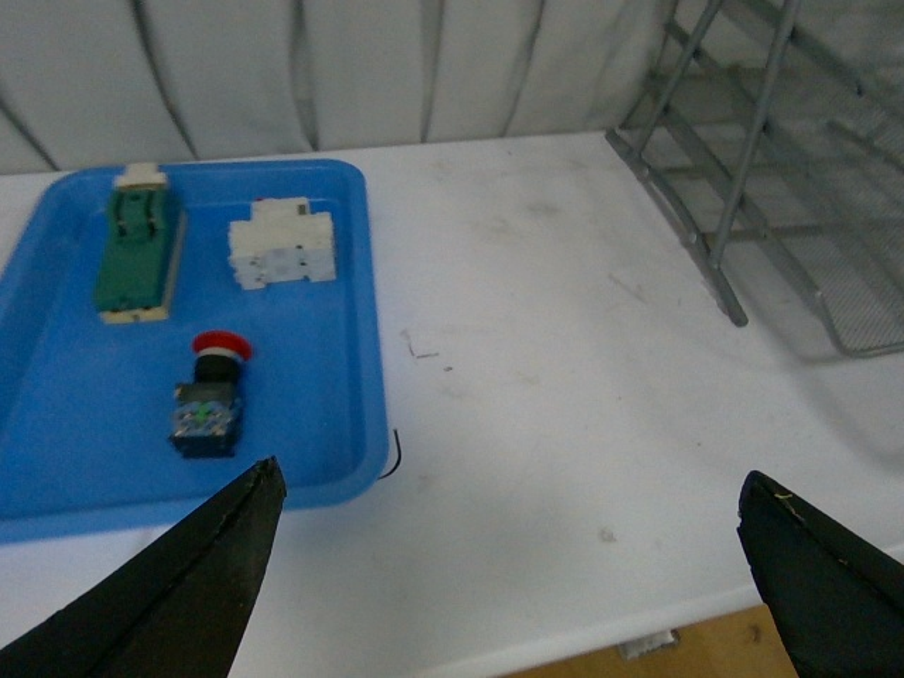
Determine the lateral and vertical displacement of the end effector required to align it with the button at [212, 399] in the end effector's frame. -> left 0.153 meters, down 0.128 meters
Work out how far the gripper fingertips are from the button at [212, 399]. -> 0.284 meters
